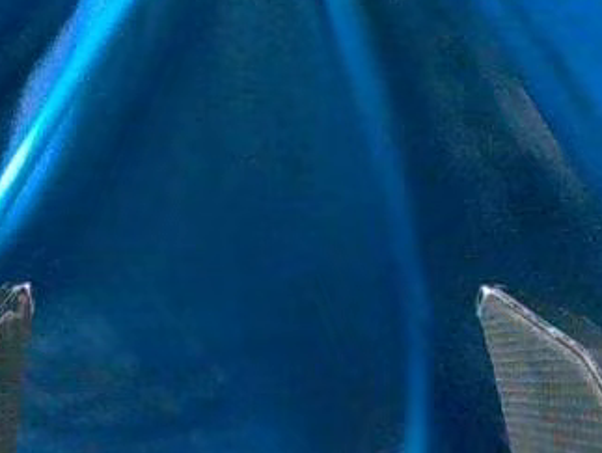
Estimate the distance between the camera and point 13,405. (in millimeters) Tell me briefly.

The camera depth at point 13,405 is 90 millimetres.

Is the distance from the camera to point 494,293 greater than the distance to point 589,401?

yes

what depth is point 23,330 at
(in millimeters) Answer in a sentence.

The distance from the camera to point 23,330 comes out to 99 millimetres.

From where this photo was taken, how far away is point 526,336 in millimeters? Tell me briefly.

Point 526,336 is at a depth of 105 millimetres.

From where this photo was taken, how far away is point 528,452 in millimeters? Tell me briefly.

Looking through the camera, point 528,452 is about 100 millimetres away.

Depth estimate for point 563,321, please. (in millimeters) Answer in a sentence.

Seen from the camera, point 563,321 lies at a depth of 100 millimetres.

Estimate, in the real 3D scene, the distance from point 563,321 to point 13,405. (in millimeters) Tell me briefly.

Point 563,321 and point 13,405 are 70 millimetres apart.

